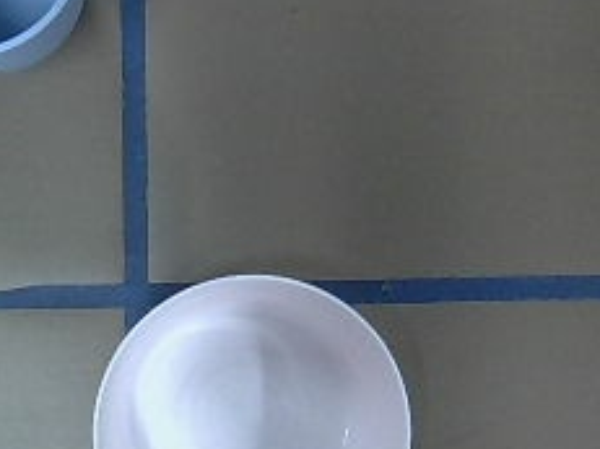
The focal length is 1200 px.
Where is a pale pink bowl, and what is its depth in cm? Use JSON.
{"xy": [250, 434], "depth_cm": 49.6}
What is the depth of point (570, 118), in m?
0.488
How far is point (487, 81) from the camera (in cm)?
48.7
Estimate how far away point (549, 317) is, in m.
0.494
